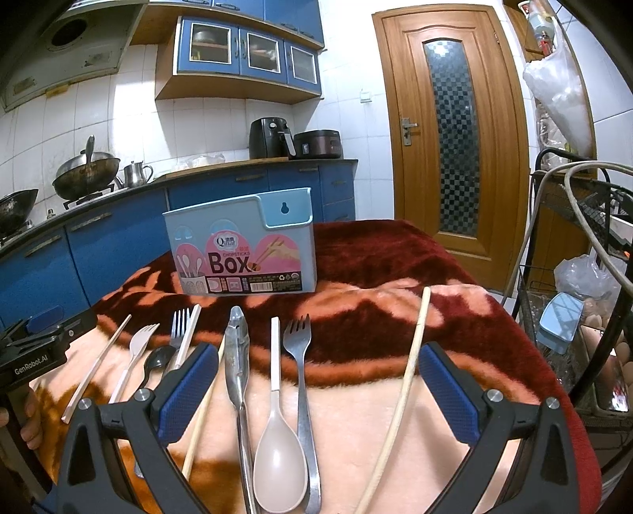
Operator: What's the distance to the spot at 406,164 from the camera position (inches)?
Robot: about 52.1 in
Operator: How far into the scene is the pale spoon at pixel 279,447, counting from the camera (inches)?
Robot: about 4.2 in
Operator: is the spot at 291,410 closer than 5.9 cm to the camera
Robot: no
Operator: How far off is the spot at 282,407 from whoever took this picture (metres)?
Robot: about 0.133 m
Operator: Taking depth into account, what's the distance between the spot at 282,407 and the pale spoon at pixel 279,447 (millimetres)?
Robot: about 29 mm
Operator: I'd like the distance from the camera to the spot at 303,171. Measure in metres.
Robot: about 1.173 m
